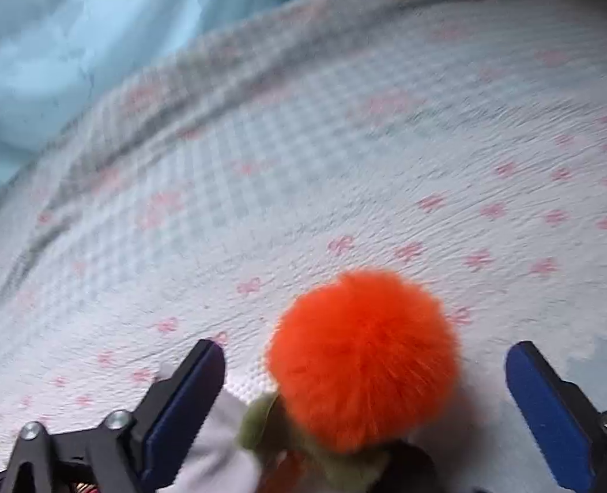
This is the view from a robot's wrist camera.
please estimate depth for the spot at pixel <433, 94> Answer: About 257 millimeters
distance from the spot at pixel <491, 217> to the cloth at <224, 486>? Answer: About 195 millimeters
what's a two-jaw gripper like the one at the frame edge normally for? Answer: grasping and holding objects
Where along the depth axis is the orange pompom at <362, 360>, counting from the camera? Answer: About 110 millimeters
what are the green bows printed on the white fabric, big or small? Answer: The bows printed on the fabric are pinkish red, not green.
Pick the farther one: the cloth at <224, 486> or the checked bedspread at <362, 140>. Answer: The checked bedspread
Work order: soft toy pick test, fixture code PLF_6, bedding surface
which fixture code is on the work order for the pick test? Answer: PLF_6
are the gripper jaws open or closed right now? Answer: open
